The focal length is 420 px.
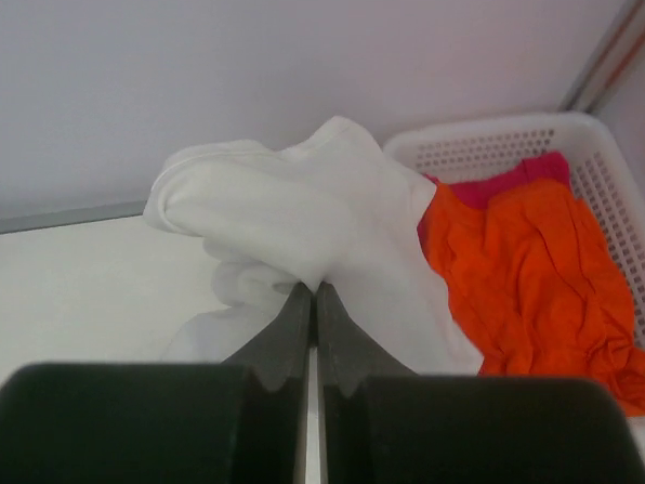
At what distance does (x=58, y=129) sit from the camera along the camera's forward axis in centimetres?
46.0

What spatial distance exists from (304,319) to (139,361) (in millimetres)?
485

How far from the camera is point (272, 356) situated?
0.275 feet

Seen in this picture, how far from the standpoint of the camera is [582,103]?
0.505 m

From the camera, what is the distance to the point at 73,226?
602mm

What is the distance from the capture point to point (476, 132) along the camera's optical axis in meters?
0.500

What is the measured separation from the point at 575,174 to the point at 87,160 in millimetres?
599

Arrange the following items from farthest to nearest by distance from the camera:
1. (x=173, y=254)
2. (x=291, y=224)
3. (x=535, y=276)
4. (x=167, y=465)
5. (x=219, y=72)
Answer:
(x=173, y=254) → (x=535, y=276) → (x=219, y=72) → (x=291, y=224) → (x=167, y=465)

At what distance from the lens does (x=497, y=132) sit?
1.658 ft

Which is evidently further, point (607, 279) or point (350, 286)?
point (607, 279)

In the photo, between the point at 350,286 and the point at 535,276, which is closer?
the point at 350,286

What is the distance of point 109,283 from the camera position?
0.562 meters

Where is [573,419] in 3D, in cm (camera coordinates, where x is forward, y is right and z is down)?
(3.1, 1.9, 1.3)

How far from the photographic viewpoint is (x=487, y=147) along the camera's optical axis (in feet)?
1.711

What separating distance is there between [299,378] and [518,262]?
1.558ft

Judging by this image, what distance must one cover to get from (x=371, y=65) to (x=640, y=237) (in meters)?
0.327

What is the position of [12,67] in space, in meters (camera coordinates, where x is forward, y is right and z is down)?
(0.382, -0.285, -0.160)

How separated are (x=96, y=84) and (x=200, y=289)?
0.264 m

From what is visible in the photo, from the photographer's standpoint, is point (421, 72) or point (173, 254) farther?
point (173, 254)

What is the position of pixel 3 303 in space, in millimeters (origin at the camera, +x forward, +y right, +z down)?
(563, -437, 85)

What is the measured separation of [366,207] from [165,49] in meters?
0.334

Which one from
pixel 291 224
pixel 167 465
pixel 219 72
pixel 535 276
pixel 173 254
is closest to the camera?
pixel 167 465

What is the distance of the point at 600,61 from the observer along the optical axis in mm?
456
